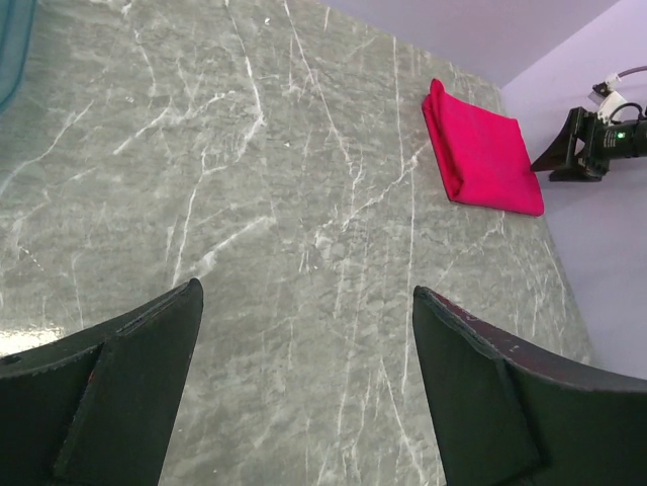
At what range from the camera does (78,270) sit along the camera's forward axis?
31.5 cm

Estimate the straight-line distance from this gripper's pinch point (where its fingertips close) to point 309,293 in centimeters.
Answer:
28.1

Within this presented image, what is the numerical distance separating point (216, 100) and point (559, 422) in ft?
1.52

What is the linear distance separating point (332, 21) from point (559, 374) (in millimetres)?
682

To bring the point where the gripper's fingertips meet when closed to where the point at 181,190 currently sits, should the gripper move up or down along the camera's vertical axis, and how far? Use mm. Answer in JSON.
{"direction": "up", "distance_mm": 71}

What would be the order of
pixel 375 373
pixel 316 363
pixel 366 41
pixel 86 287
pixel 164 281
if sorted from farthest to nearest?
pixel 366 41, pixel 375 373, pixel 316 363, pixel 164 281, pixel 86 287

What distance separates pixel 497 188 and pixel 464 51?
326mm

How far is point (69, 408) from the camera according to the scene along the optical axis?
0.238 ft

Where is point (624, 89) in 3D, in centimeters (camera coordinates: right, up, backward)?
(56.3, 29.0, -73.0)

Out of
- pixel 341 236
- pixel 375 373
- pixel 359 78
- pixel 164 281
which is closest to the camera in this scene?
pixel 164 281

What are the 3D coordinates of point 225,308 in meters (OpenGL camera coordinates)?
(-0.090, -0.059, -0.372)

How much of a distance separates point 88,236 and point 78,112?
0.398 feet

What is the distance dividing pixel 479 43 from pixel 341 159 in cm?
48.6

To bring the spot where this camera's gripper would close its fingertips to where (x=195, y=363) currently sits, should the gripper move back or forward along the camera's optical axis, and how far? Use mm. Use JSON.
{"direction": "forward", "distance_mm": 190}

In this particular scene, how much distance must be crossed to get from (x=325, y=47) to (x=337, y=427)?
0.53 m

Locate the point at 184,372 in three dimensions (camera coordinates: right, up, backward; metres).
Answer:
(-0.045, -0.042, -0.130)

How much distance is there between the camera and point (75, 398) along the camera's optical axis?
0.245 ft

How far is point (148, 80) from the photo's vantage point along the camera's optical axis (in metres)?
0.41

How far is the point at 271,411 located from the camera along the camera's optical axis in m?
0.36

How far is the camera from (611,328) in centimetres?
72.8

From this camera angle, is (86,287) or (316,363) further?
(316,363)

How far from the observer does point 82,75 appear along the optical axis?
0.37 meters

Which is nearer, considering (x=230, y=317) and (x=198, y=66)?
(x=230, y=317)

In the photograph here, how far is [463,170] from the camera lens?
24.20 inches

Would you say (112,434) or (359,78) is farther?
(359,78)

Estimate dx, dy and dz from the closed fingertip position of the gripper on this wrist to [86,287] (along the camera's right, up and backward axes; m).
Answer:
(-0.183, -0.015, -0.165)

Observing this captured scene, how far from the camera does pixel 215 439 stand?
32.7 centimetres
